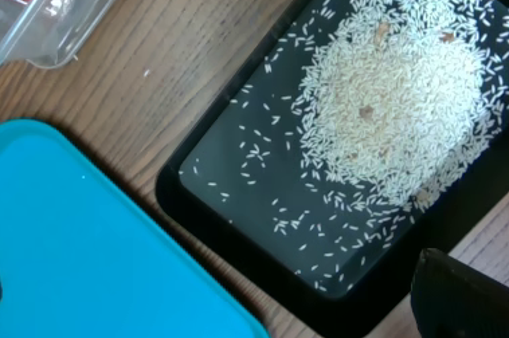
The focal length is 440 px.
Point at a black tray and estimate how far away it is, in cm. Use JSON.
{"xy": [343, 314], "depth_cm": 33.5}
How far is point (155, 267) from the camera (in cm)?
36.2
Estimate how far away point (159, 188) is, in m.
0.34
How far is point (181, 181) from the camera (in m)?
0.35
